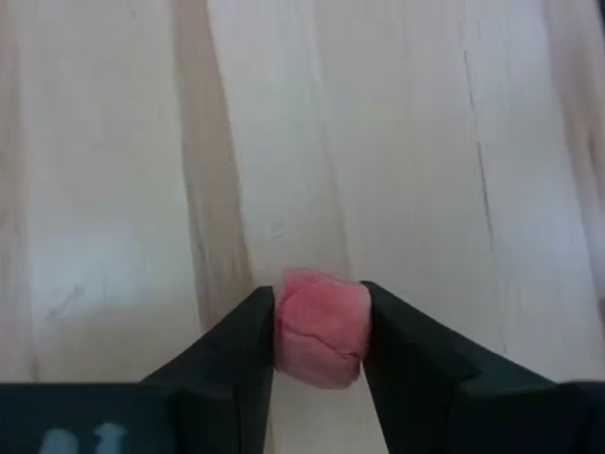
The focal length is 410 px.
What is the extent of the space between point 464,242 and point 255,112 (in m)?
0.07

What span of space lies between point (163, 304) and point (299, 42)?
88mm

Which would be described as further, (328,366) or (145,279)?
(145,279)

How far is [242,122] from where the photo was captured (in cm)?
12.0

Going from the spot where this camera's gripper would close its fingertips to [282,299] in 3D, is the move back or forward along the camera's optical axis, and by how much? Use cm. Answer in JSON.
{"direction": "back", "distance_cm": 1.8}

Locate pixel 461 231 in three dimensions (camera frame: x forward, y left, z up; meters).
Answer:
(0.127, -0.048, -0.001)

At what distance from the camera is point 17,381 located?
0.10 metres

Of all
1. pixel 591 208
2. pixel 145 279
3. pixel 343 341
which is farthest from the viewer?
pixel 591 208

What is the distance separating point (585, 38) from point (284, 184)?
0.375 feet

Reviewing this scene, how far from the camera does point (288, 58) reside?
0.12m

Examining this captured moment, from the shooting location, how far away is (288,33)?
0.13 meters

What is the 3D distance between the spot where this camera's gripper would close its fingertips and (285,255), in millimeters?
16

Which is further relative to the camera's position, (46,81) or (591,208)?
(591,208)

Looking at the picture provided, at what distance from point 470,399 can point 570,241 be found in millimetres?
100

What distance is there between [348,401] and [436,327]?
1.90 inches

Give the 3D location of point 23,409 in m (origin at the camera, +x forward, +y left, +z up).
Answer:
(0.034, 0.024, -0.016)

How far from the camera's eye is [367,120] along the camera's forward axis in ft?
0.41

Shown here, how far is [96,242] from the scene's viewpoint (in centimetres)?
10.9

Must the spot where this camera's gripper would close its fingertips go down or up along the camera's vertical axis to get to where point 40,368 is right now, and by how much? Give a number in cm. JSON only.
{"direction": "down", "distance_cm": 1.7}

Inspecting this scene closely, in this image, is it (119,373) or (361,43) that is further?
(361,43)

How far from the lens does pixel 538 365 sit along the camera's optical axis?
0.13 m

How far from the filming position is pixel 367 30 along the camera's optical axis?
0.426ft

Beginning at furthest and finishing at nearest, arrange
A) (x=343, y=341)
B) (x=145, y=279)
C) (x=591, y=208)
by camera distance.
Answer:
1. (x=591, y=208)
2. (x=145, y=279)
3. (x=343, y=341)

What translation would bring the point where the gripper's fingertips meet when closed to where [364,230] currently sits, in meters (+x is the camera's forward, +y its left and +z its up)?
(0.012, -0.015, 0.019)

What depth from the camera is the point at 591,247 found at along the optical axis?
0.437 feet

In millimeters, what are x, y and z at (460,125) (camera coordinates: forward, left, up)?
(131, -49, 32)

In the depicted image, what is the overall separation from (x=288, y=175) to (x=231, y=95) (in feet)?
0.10
